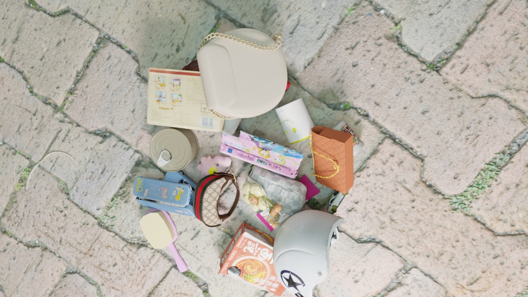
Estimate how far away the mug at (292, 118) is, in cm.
104.0
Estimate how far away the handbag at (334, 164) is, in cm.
101.0
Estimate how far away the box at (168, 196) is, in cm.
113.0
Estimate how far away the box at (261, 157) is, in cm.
104.0
